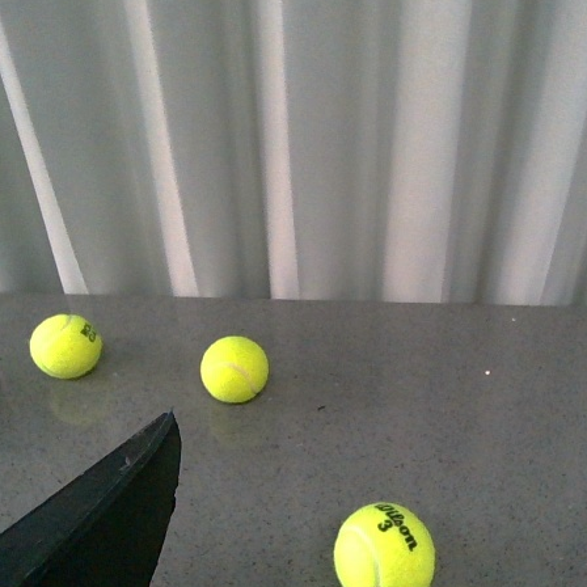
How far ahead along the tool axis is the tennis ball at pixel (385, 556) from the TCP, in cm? 12.9 cm.
